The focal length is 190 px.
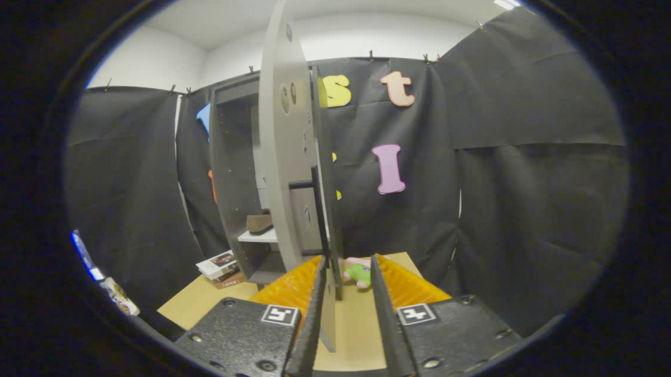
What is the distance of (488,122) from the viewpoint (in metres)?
0.598

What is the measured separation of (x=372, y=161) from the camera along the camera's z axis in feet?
3.101

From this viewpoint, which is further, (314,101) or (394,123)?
(394,123)

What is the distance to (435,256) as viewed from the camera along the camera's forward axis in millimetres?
971

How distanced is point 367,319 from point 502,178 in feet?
2.848

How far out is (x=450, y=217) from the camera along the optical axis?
0.926 m

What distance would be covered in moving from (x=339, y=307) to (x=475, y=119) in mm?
1127

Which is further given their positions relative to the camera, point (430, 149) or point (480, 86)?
point (430, 149)

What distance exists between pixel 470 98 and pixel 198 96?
5.533ft

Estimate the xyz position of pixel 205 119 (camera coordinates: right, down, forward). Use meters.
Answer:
(-0.850, -0.498, 0.942)

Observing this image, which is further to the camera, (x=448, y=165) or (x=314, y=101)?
(x=448, y=165)

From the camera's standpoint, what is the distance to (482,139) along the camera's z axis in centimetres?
66.5

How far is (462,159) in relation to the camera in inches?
32.63

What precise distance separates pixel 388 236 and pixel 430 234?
0.246 metres

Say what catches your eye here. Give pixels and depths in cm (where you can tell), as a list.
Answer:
- dark handle (321, 205)
- grey shoe cabinet (229, 173): 64.6 cm
- table (351, 328)
- white shelf (262, 237): 63.2 cm

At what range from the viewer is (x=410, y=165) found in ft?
3.041

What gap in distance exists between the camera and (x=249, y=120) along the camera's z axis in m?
0.771

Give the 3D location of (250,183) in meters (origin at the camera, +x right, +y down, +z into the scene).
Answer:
(-0.378, -0.023, 0.788)
